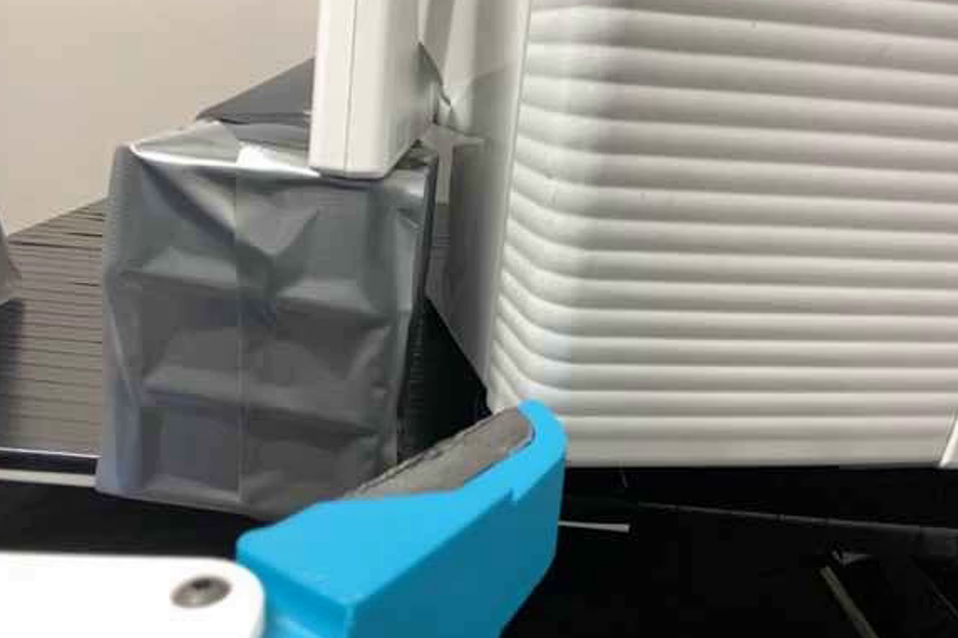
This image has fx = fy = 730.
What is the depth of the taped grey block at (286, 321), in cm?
20.6
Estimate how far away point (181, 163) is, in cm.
19.2
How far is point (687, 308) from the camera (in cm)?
18.6
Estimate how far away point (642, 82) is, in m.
0.165
